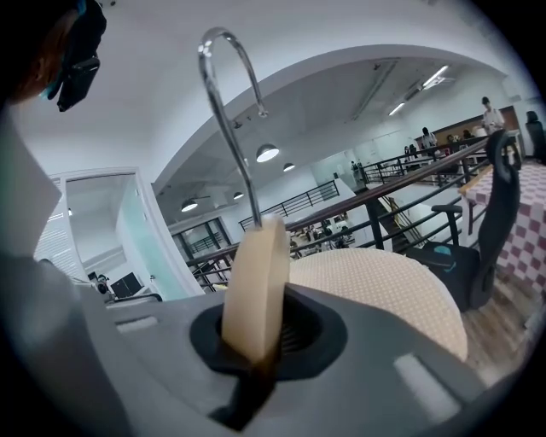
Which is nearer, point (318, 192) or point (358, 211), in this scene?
point (358, 211)

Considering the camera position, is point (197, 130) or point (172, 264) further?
point (172, 264)

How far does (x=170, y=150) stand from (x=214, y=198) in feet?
11.345

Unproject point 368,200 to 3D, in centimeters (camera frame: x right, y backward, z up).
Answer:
(70.3, -82.0, 12.8)

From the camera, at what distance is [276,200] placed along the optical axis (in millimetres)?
7092

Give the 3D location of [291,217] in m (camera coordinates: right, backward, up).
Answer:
(0.942, -6.887, 0.013)

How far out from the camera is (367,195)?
0.839 metres

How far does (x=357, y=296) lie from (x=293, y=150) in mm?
6559

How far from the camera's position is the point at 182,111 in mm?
1026

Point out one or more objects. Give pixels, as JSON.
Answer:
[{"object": "wooden clothes hanger", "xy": [257, 282]}, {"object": "metal hook", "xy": [209, 75]}]

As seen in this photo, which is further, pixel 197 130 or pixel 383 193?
pixel 197 130

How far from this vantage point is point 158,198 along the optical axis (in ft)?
11.414

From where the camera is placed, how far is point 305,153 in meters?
5.830

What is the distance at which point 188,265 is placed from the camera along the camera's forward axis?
1537 millimetres

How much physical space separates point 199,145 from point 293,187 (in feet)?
19.346

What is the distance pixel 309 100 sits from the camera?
3.078 metres

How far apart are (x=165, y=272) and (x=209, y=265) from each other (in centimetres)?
432.7

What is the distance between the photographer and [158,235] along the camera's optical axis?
1224 mm
